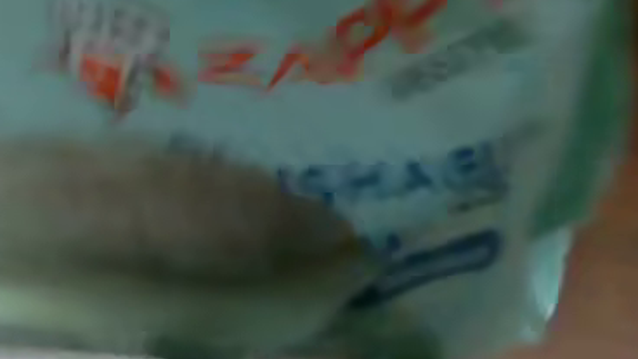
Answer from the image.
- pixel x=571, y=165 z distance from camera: 0.090 metres.
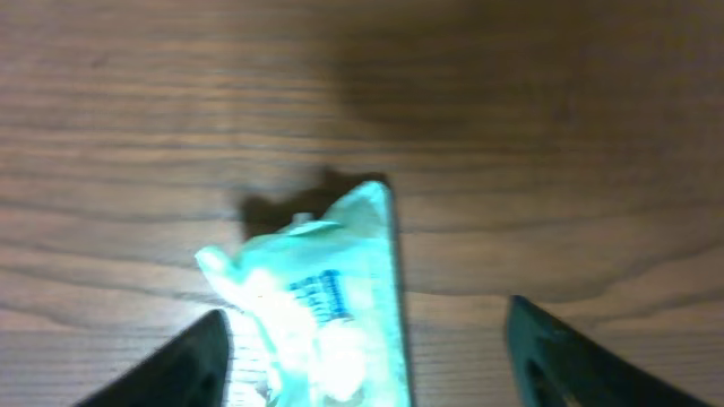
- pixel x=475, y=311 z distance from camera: 0.170 metres.
